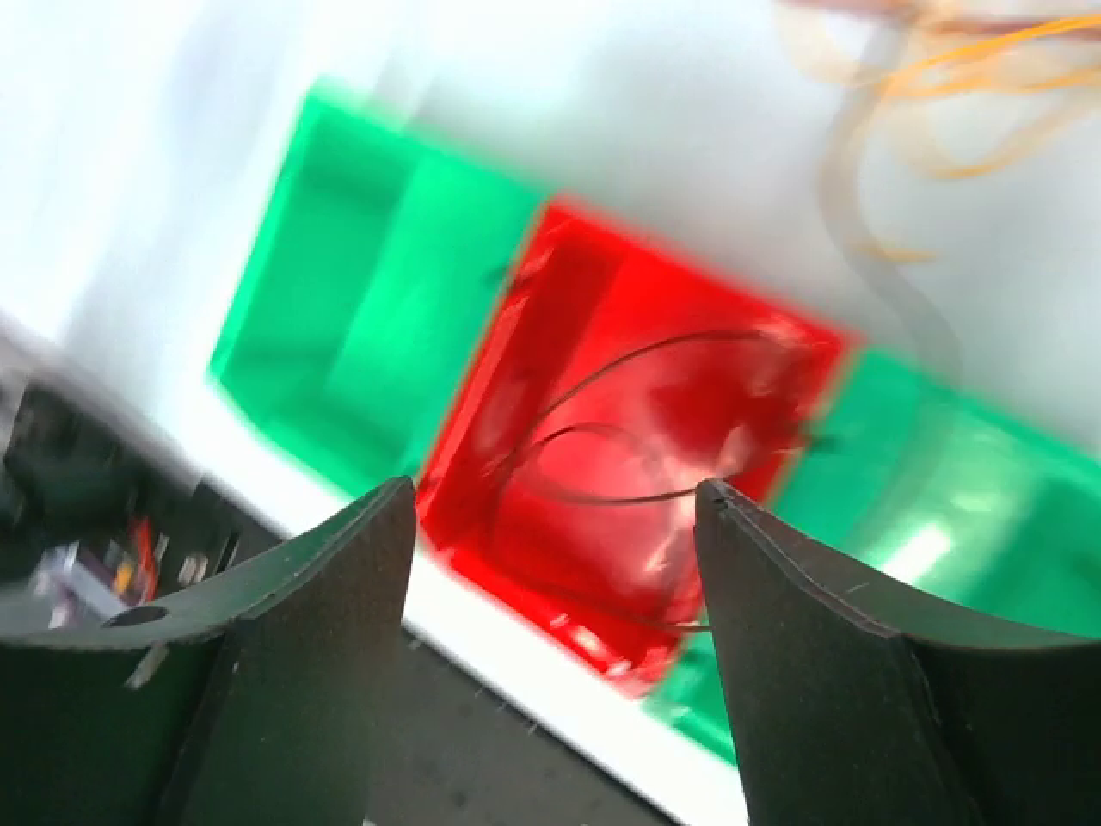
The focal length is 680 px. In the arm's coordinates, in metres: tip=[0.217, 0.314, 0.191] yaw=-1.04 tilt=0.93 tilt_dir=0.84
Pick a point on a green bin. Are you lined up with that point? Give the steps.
Green bin: pixel (391, 236)
Spot straight below the gripper: (697, 445)
Error right in the image ≈ -0.158 m
Error up in the image ≈ 0.109 m
Image right, in the arm's axes = (cos(yaw), sin(yaw)) = (cos(-1.04), sin(-1.04)) = (0.506, -0.862)
Image up, in the arm's axes = (-sin(yaw), cos(yaw)) = (0.862, 0.506)
Move = error right × image right + error up × image up = -0.158 × (0.506, -0.862) + 0.109 × (0.862, 0.506) = (0.014, 0.191) m
Goal = tip + move = (0.217, 0.314) + (0.014, 0.191) = (0.231, 0.505) m
Length of the move = √(0.014² + 0.191²) = 0.192 m
Lined up (within 0.02 m)? 0.192 ≥ 0.02, so no
